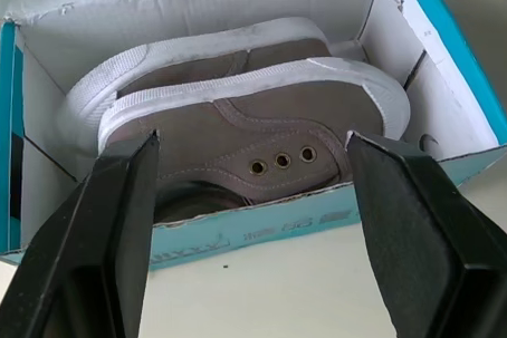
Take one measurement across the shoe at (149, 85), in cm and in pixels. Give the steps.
Physical span: about 15.2 cm
Opposite edges: (58, 125), (307, 19)
Span in pixels = sqrt((307 - 58)^2 + (125 - 19)^2) = 271 px
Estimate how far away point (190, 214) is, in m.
0.203
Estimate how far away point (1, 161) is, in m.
0.188
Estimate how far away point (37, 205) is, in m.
0.202
